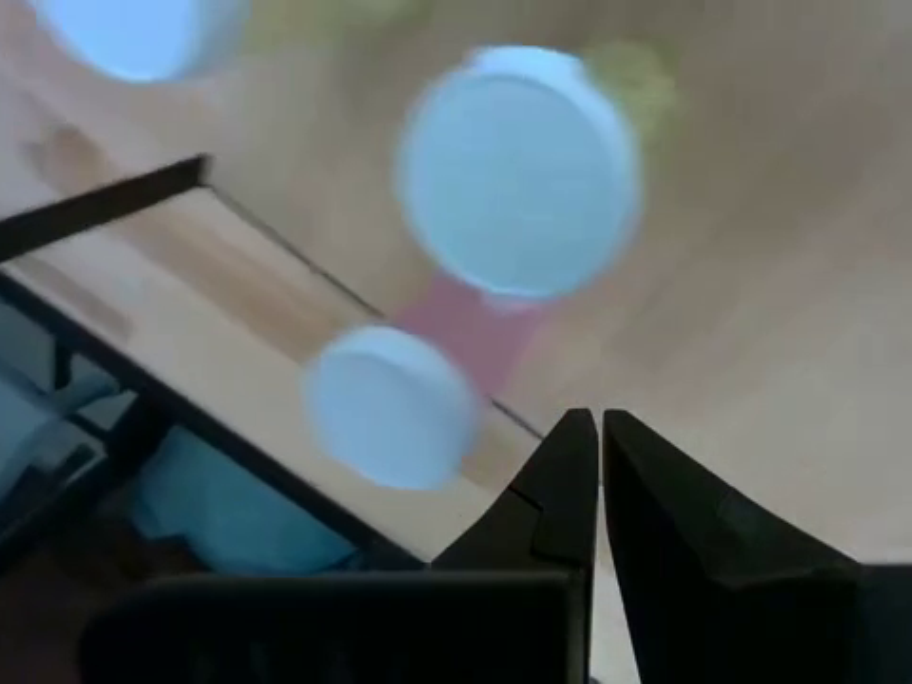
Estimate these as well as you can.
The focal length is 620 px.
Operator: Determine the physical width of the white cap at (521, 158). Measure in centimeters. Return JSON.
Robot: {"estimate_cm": 2.7}
